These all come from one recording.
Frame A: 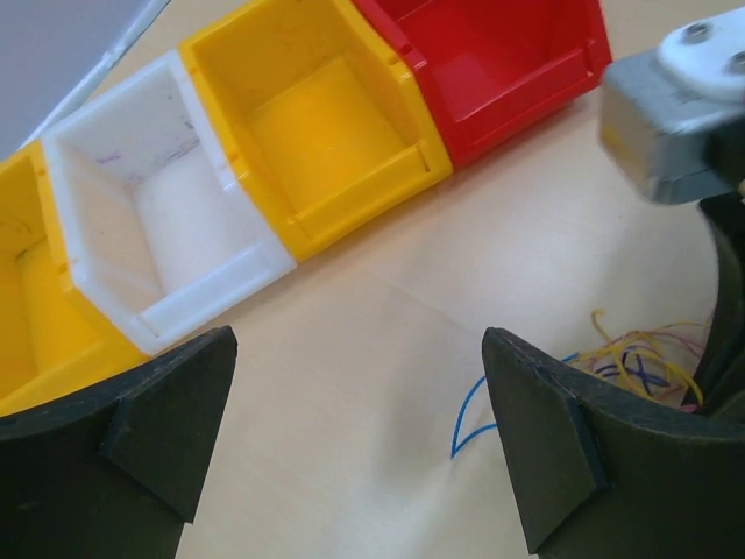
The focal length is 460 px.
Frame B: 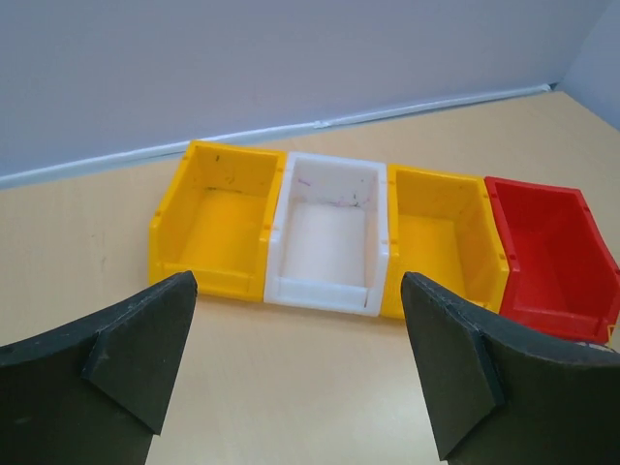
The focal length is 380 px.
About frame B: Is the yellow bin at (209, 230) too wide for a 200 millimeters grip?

no

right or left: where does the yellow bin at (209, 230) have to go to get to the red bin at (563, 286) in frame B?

right

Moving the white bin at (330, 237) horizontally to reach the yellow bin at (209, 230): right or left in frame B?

left

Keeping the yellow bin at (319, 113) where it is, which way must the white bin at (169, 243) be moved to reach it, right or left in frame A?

right

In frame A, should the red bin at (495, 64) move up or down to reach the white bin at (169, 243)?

down

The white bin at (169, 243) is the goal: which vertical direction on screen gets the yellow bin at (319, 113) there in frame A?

down

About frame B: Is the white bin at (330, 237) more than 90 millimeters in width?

yes

